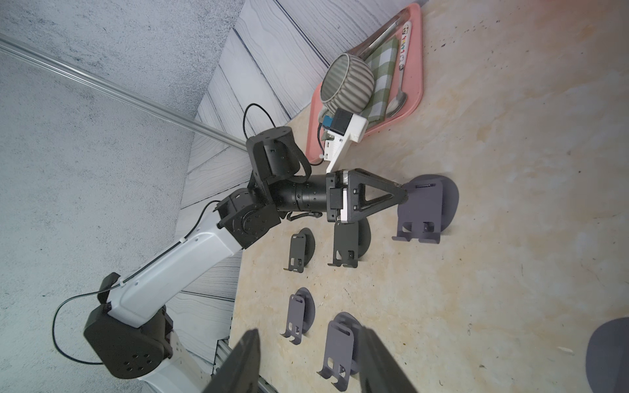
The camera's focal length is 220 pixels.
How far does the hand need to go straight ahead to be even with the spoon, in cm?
35.5
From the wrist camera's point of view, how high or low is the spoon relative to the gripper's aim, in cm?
up 6.8
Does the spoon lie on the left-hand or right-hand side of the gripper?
right
